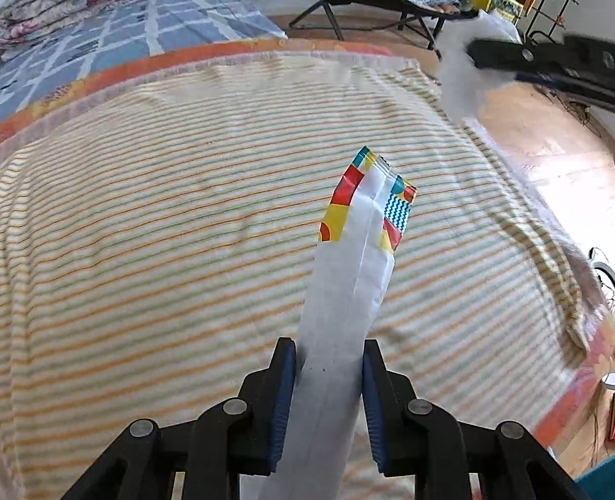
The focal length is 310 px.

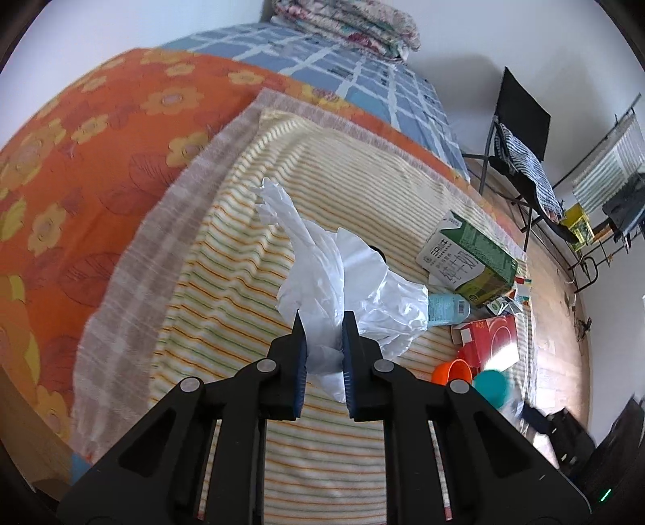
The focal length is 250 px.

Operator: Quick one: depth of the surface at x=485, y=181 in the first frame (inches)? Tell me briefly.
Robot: About 11.3 inches.
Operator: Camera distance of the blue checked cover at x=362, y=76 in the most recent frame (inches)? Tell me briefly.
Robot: Looks like 26.1 inches.
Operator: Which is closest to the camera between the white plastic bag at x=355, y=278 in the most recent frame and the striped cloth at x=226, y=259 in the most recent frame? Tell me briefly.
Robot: The white plastic bag is nearer.
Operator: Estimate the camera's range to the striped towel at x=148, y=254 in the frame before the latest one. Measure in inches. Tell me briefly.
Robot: Around 7.5 inches.
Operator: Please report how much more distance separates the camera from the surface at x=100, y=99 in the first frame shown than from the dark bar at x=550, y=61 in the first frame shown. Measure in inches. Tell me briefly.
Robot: 7.2 inches, approximately.
